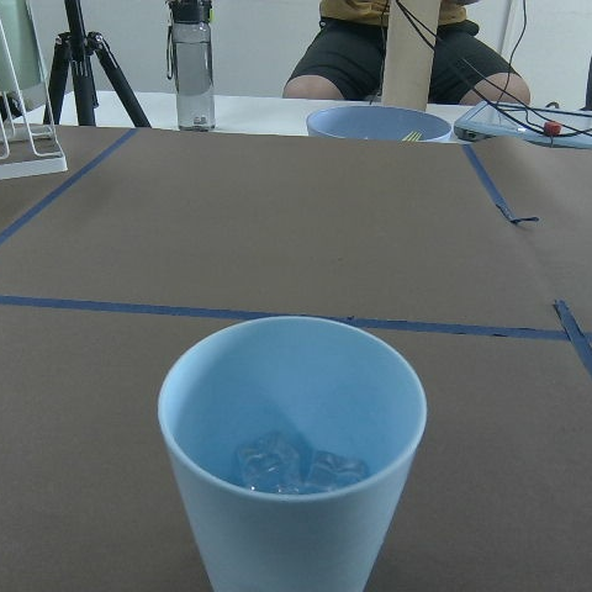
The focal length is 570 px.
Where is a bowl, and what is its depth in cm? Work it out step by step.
Pixel: (363, 122)
Edge pixels: (306, 120), (450, 124)
Span in pixels = sqrt((450 - 306)^2 + (124 - 120)^2) = 144 px
Physical span: about 19.8 cm
Distance from the camera = focal length * physical span / span in pixels = 570 * 19.8 / 144 = 78.4 cm
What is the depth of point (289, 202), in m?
0.518
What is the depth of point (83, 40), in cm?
78.9
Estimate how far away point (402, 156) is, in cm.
64.2
